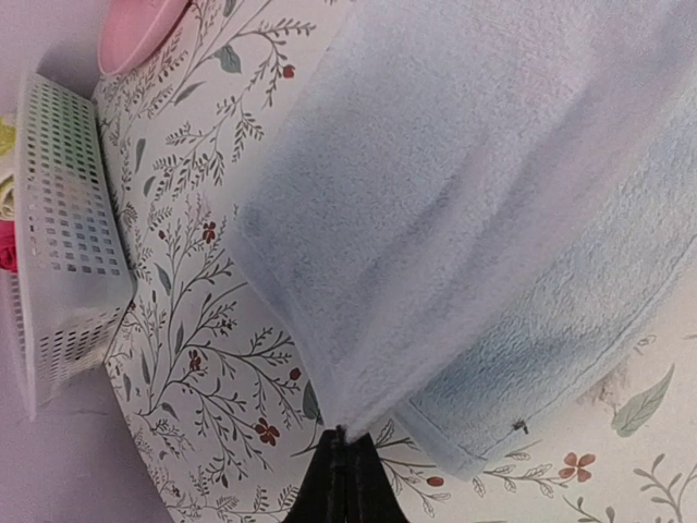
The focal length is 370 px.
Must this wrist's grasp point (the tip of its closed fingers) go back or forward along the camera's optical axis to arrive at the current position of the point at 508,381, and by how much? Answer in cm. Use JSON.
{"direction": "forward", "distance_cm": 3.2}

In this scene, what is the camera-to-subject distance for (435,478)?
141 millimetres

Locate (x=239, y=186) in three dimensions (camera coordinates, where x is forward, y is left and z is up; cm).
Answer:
(20.4, 6.1, 3.9)

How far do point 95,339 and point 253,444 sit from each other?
7.25 inches

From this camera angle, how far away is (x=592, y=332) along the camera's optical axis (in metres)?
0.109

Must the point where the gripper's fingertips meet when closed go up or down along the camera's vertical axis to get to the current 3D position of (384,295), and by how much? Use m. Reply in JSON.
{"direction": "up", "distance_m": 0.035}

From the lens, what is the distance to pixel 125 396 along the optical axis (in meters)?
0.319

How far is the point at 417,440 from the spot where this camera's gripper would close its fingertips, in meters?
0.065

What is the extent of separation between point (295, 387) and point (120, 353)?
0.790ft

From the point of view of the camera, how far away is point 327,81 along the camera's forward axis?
0.168m

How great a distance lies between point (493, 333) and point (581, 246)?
0.046m

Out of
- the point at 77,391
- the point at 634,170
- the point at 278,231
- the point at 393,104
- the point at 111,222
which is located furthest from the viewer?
the point at 77,391

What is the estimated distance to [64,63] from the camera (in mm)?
332

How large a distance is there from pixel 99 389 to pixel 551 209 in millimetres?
498

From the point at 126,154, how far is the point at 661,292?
1.266 ft

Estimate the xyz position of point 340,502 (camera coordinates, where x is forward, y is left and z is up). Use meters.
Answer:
(0.068, 0.001, -0.053)

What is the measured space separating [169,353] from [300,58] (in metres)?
0.225

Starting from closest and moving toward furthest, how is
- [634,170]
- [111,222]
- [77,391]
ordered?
[634,170]
[111,222]
[77,391]

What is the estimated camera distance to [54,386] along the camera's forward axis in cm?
28.1

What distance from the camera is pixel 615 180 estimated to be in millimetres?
103

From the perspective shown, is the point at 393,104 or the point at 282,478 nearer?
the point at 393,104

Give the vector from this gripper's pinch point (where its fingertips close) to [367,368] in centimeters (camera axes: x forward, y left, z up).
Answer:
(6.6, -1.0, 0.2)

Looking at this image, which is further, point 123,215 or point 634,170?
point 123,215

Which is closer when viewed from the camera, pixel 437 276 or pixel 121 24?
pixel 437 276

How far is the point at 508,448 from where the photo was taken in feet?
0.405

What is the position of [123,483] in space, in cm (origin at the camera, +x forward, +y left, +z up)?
(33.0, 26.3, -27.0)

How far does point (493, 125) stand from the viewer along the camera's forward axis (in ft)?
0.416
